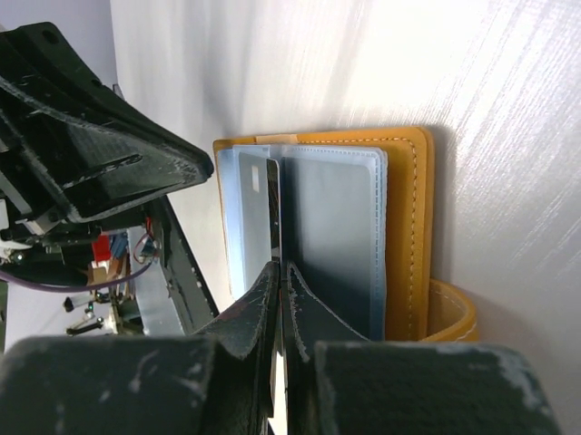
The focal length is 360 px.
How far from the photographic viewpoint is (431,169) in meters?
0.090

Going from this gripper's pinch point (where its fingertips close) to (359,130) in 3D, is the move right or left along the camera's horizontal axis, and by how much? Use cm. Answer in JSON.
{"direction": "right", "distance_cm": 2.5}

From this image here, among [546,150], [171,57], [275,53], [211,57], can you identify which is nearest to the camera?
[546,150]

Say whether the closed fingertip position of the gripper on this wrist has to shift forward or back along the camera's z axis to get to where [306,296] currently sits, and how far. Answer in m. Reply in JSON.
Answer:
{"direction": "back", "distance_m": 0.046}

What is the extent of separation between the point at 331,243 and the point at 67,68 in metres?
0.177

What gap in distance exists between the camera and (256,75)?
16.9cm

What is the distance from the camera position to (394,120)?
101 mm

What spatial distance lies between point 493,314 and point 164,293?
486 millimetres

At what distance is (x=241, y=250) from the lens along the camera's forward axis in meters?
0.193

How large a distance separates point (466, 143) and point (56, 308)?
3.439m

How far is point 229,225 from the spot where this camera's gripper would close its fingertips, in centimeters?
6.6

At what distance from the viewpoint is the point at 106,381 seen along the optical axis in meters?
0.031

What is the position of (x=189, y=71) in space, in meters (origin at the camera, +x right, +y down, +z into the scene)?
(-0.074, -0.109, 0.258)

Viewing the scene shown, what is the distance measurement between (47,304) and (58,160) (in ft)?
10.753

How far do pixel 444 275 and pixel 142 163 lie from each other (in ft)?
0.532

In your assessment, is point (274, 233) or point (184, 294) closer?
point (274, 233)

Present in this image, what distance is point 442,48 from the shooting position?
0.085 m

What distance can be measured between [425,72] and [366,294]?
65mm

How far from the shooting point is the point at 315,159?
12.4cm

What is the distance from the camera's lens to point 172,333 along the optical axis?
0.508m

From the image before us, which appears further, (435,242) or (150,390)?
(435,242)

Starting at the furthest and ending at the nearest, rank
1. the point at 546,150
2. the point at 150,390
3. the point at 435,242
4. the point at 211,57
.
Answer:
the point at 211,57 → the point at 435,242 → the point at 546,150 → the point at 150,390

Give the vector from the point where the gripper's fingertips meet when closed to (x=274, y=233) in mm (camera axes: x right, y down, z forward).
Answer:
(-3, -15, 0)

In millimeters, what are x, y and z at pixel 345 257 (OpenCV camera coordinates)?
(18, 12, 117)

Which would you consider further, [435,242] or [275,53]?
[275,53]

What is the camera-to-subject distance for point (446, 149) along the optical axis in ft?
0.289

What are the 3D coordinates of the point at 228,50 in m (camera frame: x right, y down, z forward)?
(-0.034, -0.092, 0.191)
